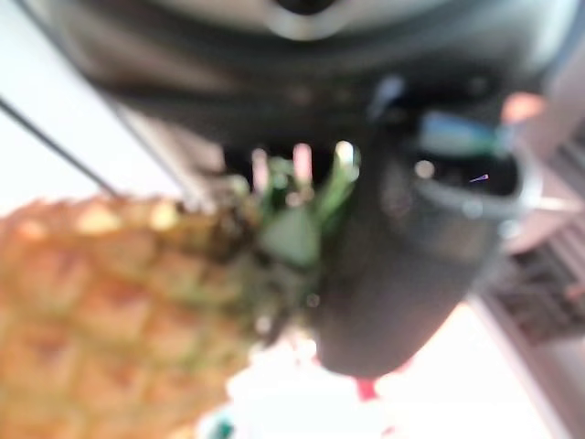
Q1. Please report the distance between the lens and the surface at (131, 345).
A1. Depth: 5.7cm.

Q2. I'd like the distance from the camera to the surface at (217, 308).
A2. 6.6cm from the camera.

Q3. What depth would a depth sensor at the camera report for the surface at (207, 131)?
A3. Roughly 5.7cm.

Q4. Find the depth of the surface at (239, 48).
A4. It's 4.5cm away.

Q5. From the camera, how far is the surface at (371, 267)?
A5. Approximately 5.0cm.

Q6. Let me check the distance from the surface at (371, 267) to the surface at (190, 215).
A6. About 4.9cm.

